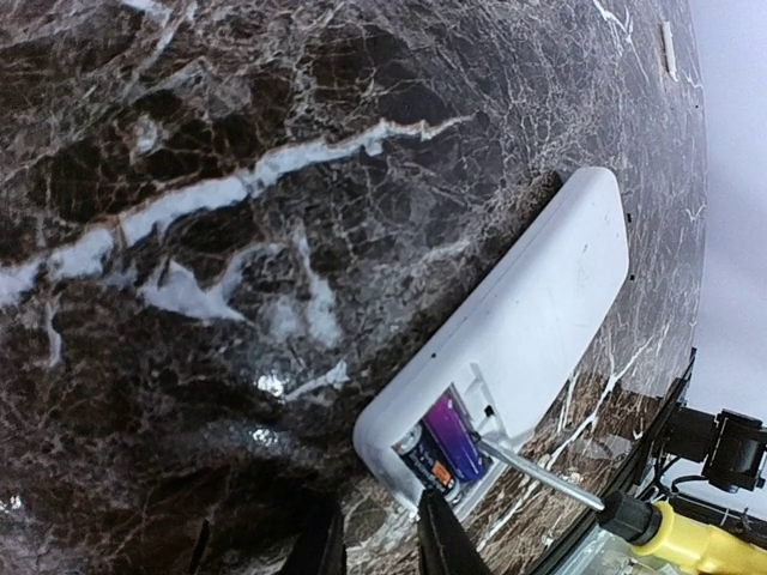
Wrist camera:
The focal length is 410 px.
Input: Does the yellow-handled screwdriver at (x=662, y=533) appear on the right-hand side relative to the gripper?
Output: yes
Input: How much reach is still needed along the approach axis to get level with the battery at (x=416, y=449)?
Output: roughly 0.9 centimeters
